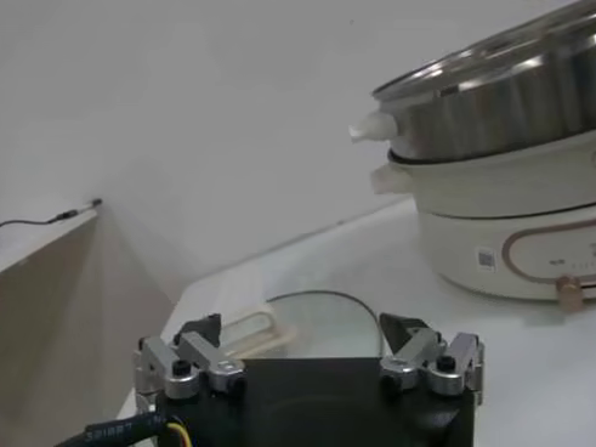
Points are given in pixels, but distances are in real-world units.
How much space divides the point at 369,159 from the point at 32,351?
0.839m

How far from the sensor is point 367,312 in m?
0.458

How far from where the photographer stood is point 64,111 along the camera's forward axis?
0.708 m

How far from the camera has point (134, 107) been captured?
2.313 feet

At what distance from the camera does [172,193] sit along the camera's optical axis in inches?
29.59

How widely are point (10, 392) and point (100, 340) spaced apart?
0.284m

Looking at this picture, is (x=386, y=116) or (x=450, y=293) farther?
(x=450, y=293)

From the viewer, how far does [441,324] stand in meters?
0.391

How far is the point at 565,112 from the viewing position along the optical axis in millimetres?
283

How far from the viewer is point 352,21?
66.0cm

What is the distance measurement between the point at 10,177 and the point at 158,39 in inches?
15.70

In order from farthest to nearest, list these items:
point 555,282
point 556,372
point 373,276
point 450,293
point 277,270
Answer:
point 277,270, point 373,276, point 450,293, point 555,282, point 556,372

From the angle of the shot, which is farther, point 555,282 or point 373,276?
point 373,276

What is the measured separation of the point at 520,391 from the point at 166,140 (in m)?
0.648

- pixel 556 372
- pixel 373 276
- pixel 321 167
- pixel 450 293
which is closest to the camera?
pixel 556 372

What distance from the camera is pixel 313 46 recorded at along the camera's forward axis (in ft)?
2.206

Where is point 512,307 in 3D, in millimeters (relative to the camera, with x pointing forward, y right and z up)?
(375, 198, -78)

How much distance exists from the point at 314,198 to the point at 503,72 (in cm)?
48.3

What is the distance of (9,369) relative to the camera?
0.875 meters

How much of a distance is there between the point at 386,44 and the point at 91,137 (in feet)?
1.806

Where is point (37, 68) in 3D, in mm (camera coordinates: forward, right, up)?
(686, -465, 275)

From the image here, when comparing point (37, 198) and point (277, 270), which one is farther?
point (37, 198)

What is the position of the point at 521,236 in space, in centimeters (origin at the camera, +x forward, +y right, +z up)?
(33.4, 18.3, -1.1)
